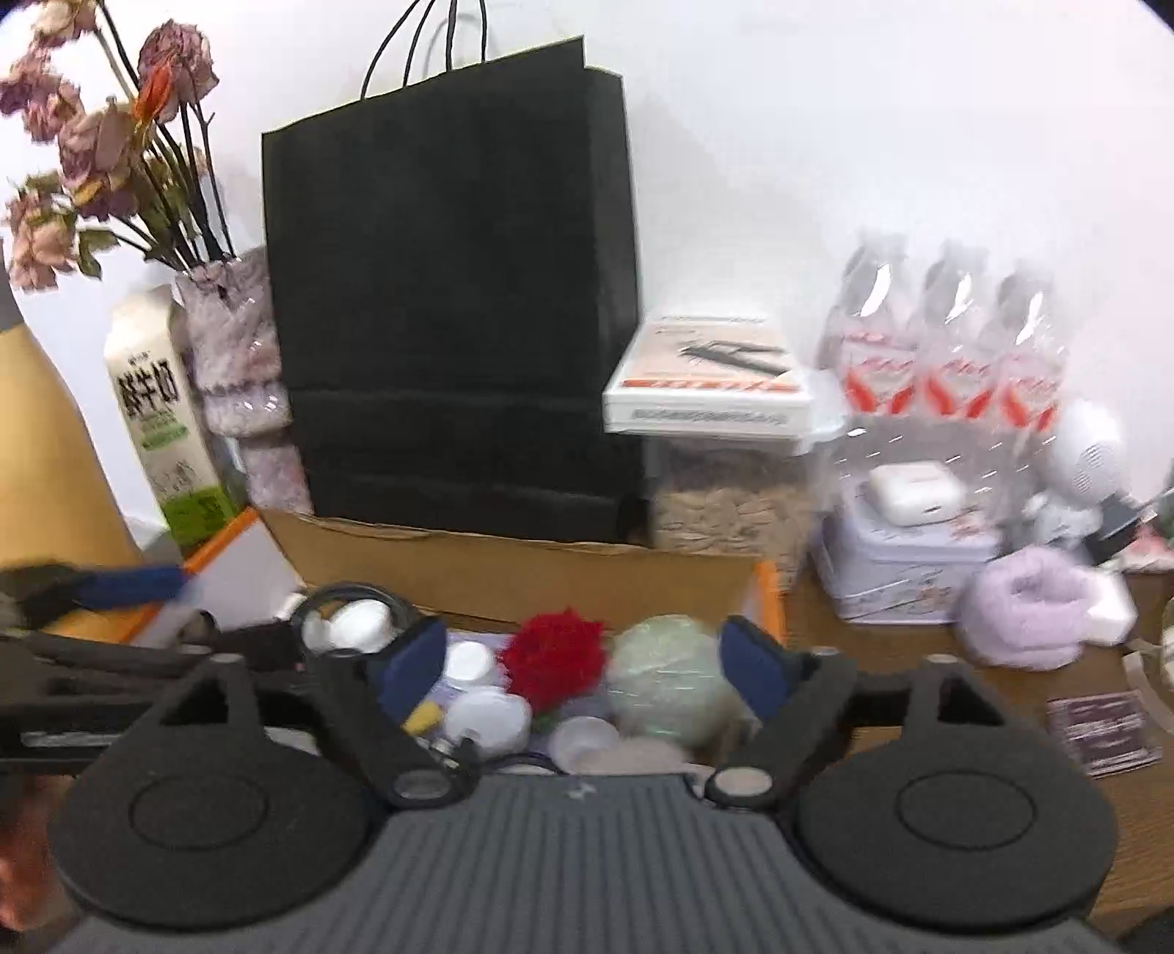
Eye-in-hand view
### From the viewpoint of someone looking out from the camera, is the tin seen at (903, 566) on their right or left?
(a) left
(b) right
b

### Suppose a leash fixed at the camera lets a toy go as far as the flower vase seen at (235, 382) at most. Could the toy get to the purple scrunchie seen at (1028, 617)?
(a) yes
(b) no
a

